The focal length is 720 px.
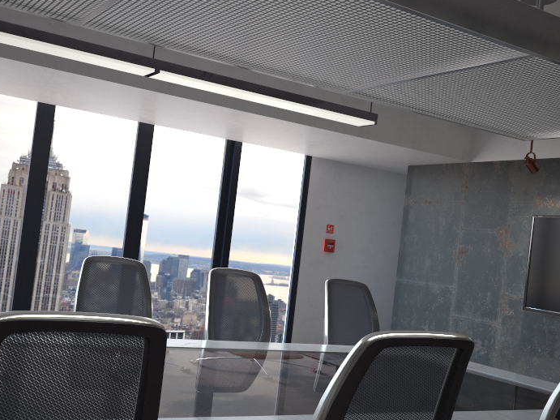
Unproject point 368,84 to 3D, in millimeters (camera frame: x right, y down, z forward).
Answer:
(495, -705, 4098)

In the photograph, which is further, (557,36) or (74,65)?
(74,65)

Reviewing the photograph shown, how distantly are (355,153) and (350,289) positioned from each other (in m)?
3.49

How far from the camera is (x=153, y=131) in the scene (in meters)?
8.17

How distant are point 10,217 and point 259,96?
11.1ft

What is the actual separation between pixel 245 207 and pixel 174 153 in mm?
1124

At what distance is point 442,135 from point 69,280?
14.3 feet

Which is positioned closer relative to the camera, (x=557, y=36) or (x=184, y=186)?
(x=557, y=36)

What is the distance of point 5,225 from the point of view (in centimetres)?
729

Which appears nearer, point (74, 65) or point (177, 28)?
point (177, 28)

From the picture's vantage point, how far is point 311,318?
9340 millimetres

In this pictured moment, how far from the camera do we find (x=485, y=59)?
11.2 feet

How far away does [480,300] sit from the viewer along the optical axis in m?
7.85

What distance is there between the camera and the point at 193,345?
3.94 m

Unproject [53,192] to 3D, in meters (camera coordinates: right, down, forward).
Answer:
(-2.43, -0.19, 7.56)

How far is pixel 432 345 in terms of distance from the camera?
1890 millimetres

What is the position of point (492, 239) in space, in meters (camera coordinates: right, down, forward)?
(2.26, 0.32, 7.82)

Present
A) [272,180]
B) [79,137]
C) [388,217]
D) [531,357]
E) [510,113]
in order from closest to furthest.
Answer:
1. [510,113]
2. [531,357]
3. [79,137]
4. [272,180]
5. [388,217]

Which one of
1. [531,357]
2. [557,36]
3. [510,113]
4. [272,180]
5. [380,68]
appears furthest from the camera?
[272,180]

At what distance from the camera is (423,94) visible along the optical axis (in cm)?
422

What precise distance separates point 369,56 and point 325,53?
21 cm

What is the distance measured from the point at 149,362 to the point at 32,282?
636 centimetres

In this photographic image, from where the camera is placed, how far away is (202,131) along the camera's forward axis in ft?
26.5
